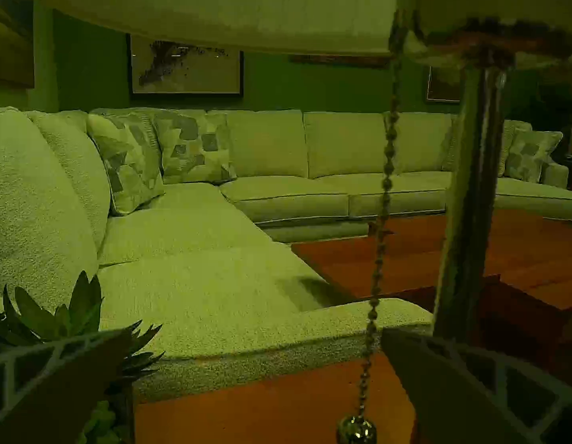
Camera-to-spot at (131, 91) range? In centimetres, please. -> About 246 cm
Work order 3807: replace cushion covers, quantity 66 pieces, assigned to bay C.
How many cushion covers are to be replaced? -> The work order calls for 66 cushion covers to be replaced.
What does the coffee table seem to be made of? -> Reddish-brown wood.
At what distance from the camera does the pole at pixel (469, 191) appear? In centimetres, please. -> About 10 cm
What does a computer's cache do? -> It keeps frequently used data close at hand so it can be accessed faster.
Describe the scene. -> A large, light-coloured sectional sofa with patterned pillows wraps around a reddish-brown wooden table, with framed pictures on the wall behind it. In the foreground, a lamp with a metal post and a hanging pull chain stands near a green succulent-like plant. Two dark gripper fingers show at the bottom corners, and the whole image has a green tint.
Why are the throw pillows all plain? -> They aren't; several have a geometric pattern.
